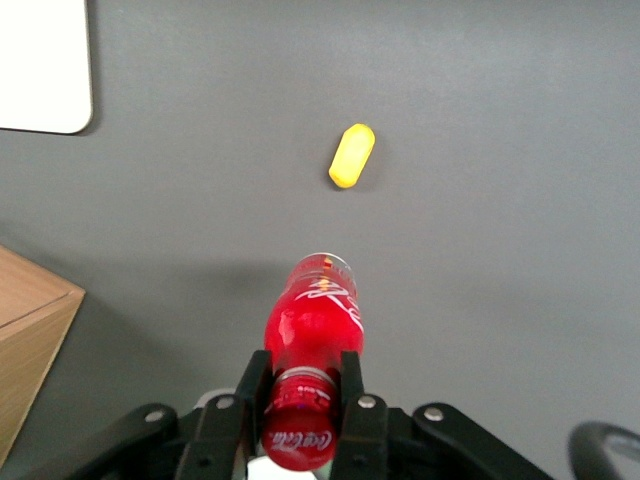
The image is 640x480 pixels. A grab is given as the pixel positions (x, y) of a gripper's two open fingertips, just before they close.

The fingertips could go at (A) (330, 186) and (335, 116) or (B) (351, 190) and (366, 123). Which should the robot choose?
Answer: B

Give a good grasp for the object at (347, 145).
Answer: [[329, 146], [369, 164]]

